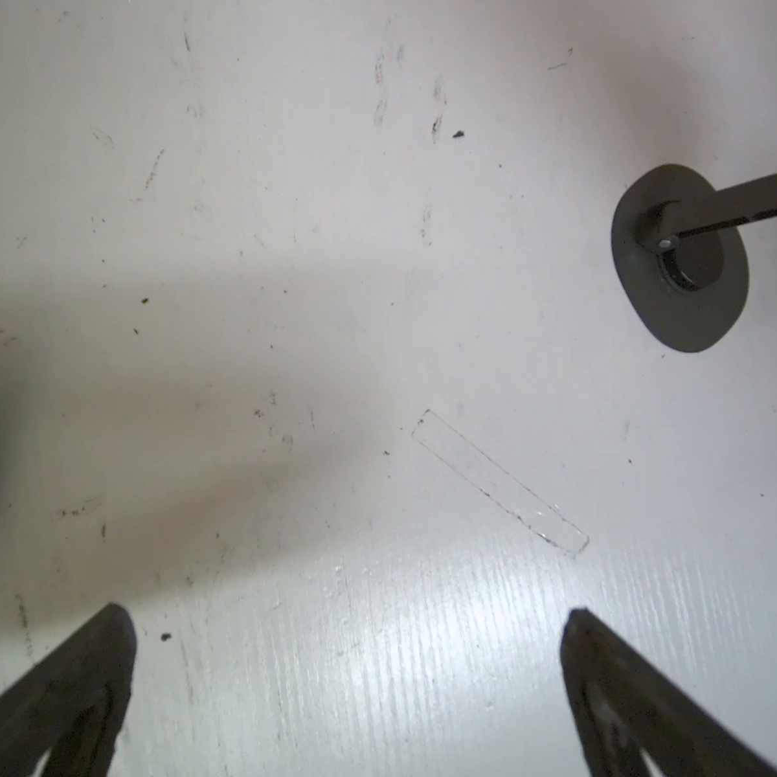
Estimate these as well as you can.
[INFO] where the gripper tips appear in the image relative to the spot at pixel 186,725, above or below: above
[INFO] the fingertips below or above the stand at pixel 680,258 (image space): below
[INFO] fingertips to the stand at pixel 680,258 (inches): 8.5
